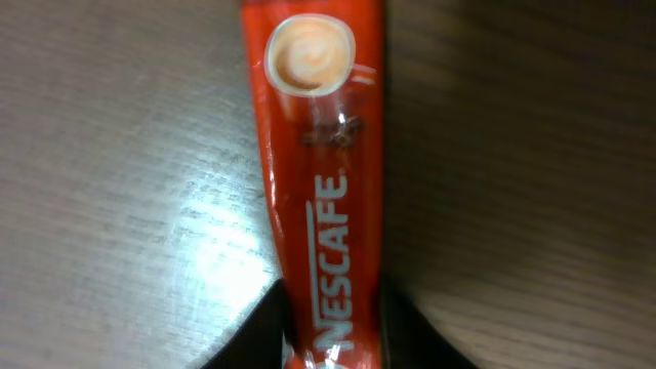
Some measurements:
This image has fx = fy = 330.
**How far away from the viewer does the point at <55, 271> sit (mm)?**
99 millimetres

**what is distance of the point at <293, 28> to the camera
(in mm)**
70 millimetres

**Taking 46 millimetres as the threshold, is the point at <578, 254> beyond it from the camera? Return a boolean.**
True

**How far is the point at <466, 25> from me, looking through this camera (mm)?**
76 millimetres

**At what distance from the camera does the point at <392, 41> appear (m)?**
0.078 metres

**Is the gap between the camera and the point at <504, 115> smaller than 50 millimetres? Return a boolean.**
False

